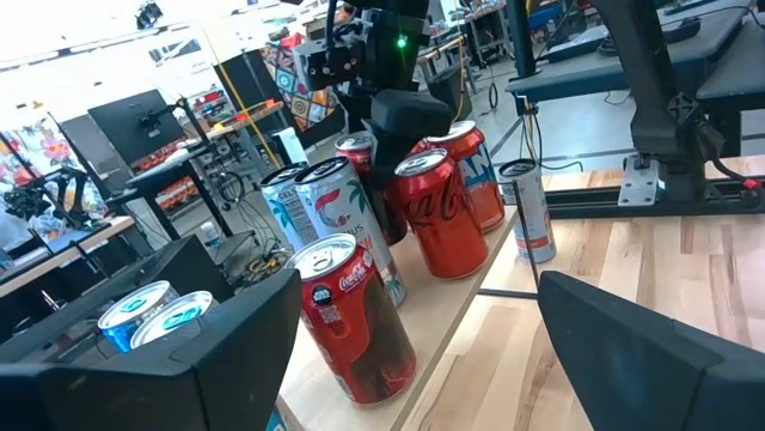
**In image pixels, stepping by dx = x of the red Coca-Cola can at (432, 192) minus x of the blue-and-silver can at (141, 304) moves you which way, right or left?
1. left 2. right**
2

**If air were blown at the blue-and-silver can at (141, 304) from the outside inward toward the photo's middle, which way would the blue-and-silver can at (141, 304) be pushed, left or right?
1. right 2. left**
1

